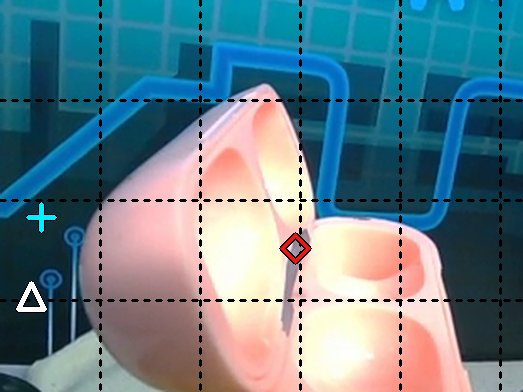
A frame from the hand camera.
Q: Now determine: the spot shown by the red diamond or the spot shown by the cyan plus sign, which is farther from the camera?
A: The spot shown by the cyan plus sign.
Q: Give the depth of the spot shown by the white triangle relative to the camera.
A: 0.573m.
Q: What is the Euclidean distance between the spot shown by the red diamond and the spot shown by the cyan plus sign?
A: 0.503m.
